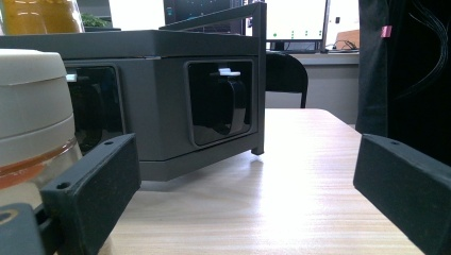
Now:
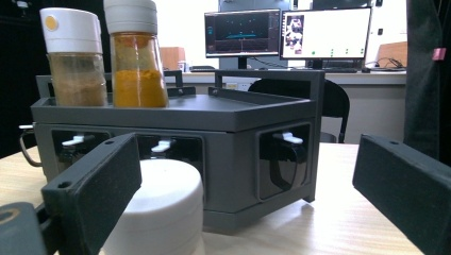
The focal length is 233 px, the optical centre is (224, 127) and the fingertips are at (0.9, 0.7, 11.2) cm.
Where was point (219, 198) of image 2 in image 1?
[143, 143]
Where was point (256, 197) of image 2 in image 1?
[191, 141]
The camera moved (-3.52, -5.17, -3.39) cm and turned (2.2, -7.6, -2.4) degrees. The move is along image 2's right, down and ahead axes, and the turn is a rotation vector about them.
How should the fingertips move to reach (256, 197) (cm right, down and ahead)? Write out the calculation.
In image 1: (191, 141)
Lens distortion: small
With the camera's turn undone = (191, 141) rotated by (-2.2, 7.6, 2.4) degrees = (221, 149)
Parallax in y = 149 - 197 = -48 px
Pixels from centre = 149 - 127 = 22 px
Depth = (focal length * move down - pixels from centre * move ahead) / parallax = (233 * (-5.17) - 22 * (-3.39)) / (-48) = (-1204.61 - (-74.58)) / (-48) = -1130.03 / (-48) = 23.5 cm
Right of the camera = (x - centre x) * depth / focal length = (256 - 224) * 23.5 / 233 = 3.2 cm
Down from the camera = (y - centre y) * depth / focal length = (197 - 127) * 23.5 / 233 = 7.1 cm
From the fingertips = (right, down, depth) - fingertips = (3.2, 7.1, 23.5) - (0.9, 0.7, 11.2) = (2.3, 6.4, 12.3) cm
Between the fingers? no
